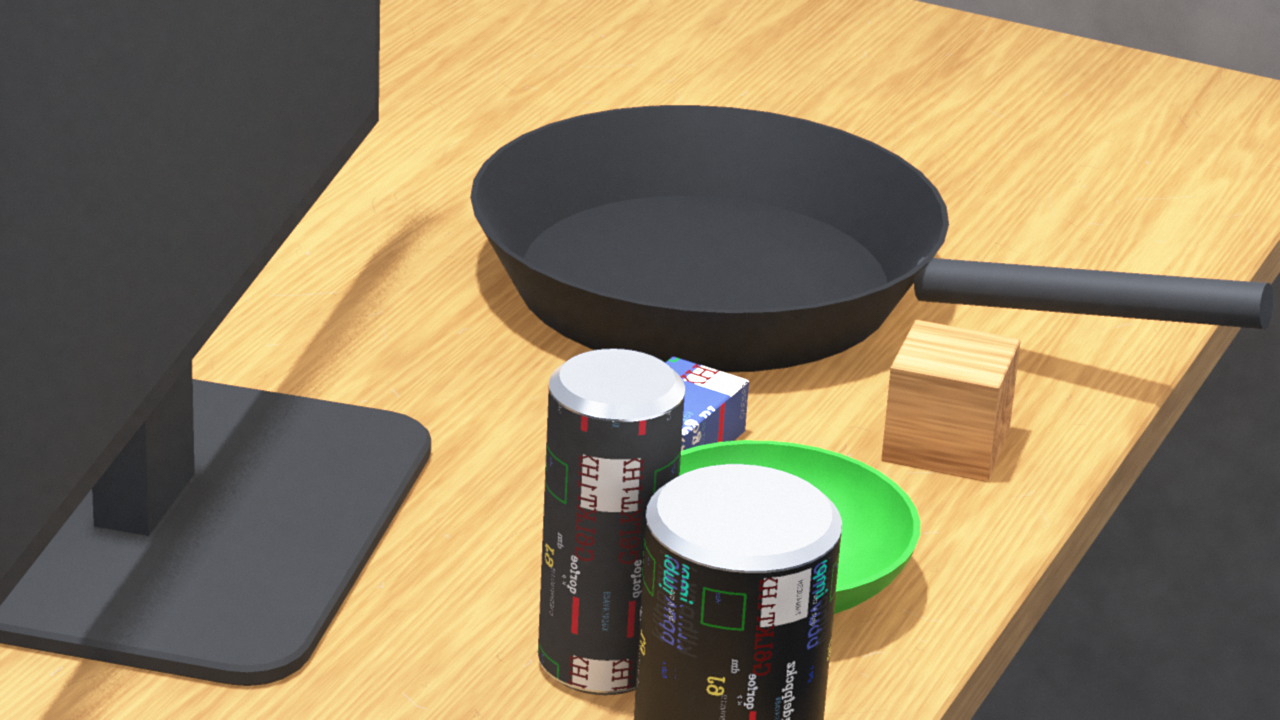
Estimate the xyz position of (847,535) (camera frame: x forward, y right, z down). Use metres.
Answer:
(1.349, 0.090, 0.076)

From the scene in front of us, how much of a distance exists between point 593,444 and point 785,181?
486mm

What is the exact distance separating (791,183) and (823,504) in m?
0.496

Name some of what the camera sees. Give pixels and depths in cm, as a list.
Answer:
- can (602,510): 120.2 cm

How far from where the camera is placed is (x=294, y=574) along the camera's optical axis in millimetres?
1296

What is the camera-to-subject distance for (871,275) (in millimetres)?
1582

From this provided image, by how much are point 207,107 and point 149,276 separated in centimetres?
8.2

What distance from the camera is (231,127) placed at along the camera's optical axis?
1310mm

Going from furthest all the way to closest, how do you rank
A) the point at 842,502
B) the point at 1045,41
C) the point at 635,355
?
the point at 1045,41 → the point at 842,502 → the point at 635,355

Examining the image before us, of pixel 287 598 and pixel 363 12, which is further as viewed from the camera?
pixel 363 12

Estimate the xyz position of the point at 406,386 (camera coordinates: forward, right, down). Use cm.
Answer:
(146.4, -11.0, 1.3)

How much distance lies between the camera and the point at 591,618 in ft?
4.022

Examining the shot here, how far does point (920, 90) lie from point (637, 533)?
65.9cm

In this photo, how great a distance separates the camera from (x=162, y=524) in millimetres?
1326

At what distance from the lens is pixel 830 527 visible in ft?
3.804

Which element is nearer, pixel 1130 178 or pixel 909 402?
pixel 909 402

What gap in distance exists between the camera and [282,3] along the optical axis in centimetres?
135.2

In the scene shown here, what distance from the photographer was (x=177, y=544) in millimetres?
1312
